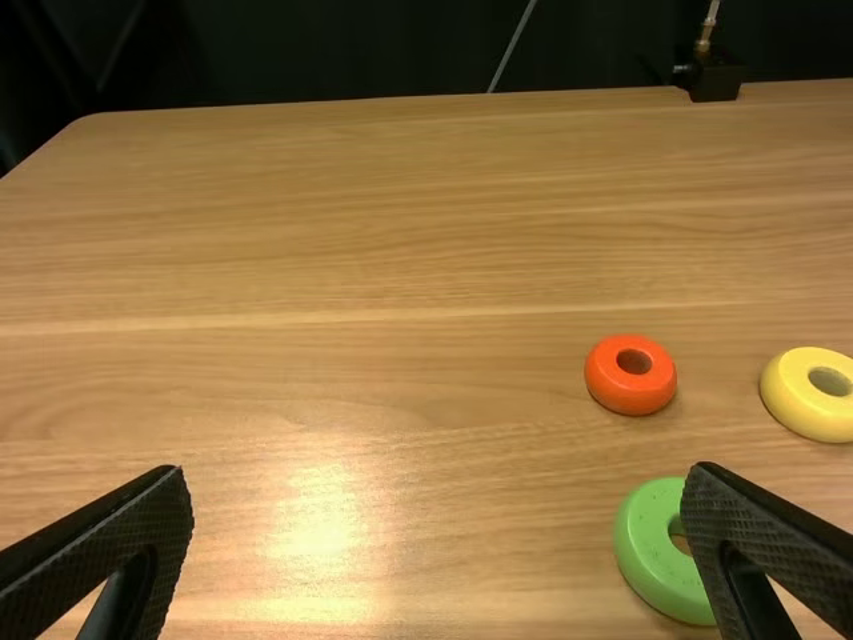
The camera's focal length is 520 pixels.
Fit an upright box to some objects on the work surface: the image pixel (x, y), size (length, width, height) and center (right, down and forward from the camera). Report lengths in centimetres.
- red ring: [629, 375], [3.9, 3.9, 2.0], [9.8, 3.0, 25.5] cm

